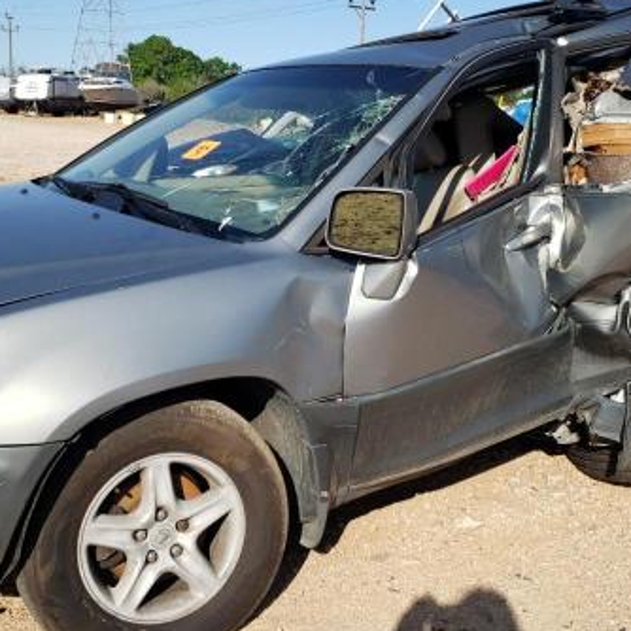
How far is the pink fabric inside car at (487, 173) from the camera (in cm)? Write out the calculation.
Edges: (465, 196), (518, 149)
True size: about 27.0 cm
Size in pixels = sqrt((518 - 465)^2 + (196 - 149)^2) = 71 px
Focal length: about 940 px
Depth = focal length * true size / size in pixels = 940 * 27.0 / 71 = 357.5 cm
